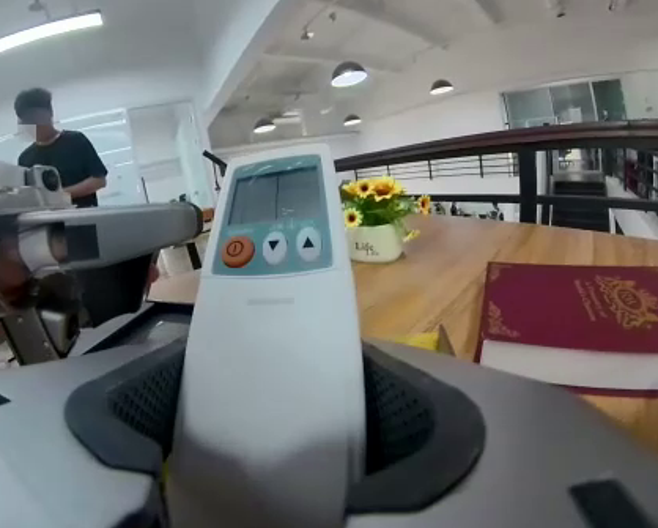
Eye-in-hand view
Query: Check whether the distance from the camera to the spot at pixel (362,96) is below 3 m.
Result: no
Query: Measure how far the spot at pixel (191,68) and the remote control located at (269,334) are from each other. Use meters.
Result: Looks like 3.86 m.
Query: What's the as-the-crow-flies distance from the spot at pixel (476,126) to the spot at pixel (156,92)? Use meters.
Result: ~6.66 m
Query: The remote control located at (269,334) is how far from the camera? Use meters.
Result: It's about 0.08 m away.
Query: Identify the one closer to the camera: the spot at pixel (191,68) or the spot at pixel (476,126).
Result: The spot at pixel (191,68).
